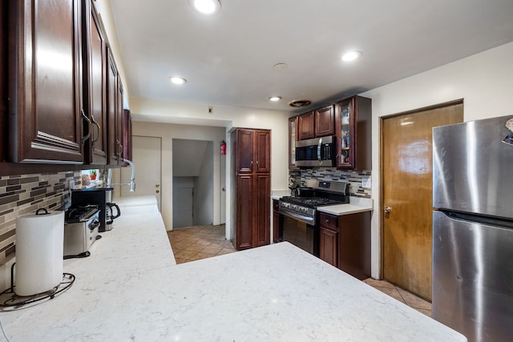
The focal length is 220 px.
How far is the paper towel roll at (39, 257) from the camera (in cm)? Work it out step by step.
Endpoints: (39, 209), (38, 294)
Real span ≈ 31.8 cm
Span in the image = √((39 - 38)² + (294 - 209)²) = 85 px
Distance from the camera = focal length × real span / span in the image = 220 × 31.8 / 85 = 82.3 cm
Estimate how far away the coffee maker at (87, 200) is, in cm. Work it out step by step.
Endpoints: (100, 187), (100, 231)
Real span ≈ 32.5 cm
Span in the image = 231 - 187 = 44 px
Distance from the camera = focal length × real span / span in the image = 220 × 32.5 / 44 = 162.5 cm
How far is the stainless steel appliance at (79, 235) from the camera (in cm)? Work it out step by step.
Endpoints: (81, 206), (81, 257)
Real span ≈ 28.8 cm
Span in the image = 257 - 206 = 51 px
Distance from the camera = focal length × real span / span in the image = 220 × 28.8 / 51 = 124.2 cm
